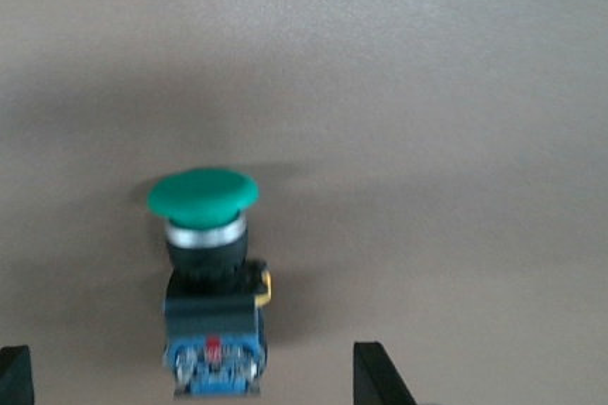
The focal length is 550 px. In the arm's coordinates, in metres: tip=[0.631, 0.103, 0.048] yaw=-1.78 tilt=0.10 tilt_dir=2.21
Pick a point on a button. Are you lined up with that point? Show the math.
Button: pixel (205, 271)
Going straight down, the gripper lands at: (202, 311)
Error right in the image ≈ 0.001 m
Error up in the image ≈ 0.014 m
Image right, in the arm's axes = (cos(yaw), sin(yaw)) = (cos(-1.78), sin(-1.78)) = (-0.208, -0.978)
Image up, in the arm's axes = (-sin(yaw), cos(yaw)) = (0.978, -0.208)
Move = error right * image right + error up * image up = 0.001 * (-0.208, -0.978) + 0.014 * (0.978, -0.208) = (0.013, -0.004) m
Target = tip + move = (0.631, 0.103) + (0.013, -0.004) = (0.644, 0.099) m
Length of the move = sqrt(0.013^2 + (-0.004)^2) = 0.014 m
Lined up (within 0.02 m)? 0.014 < 0.02, so yes
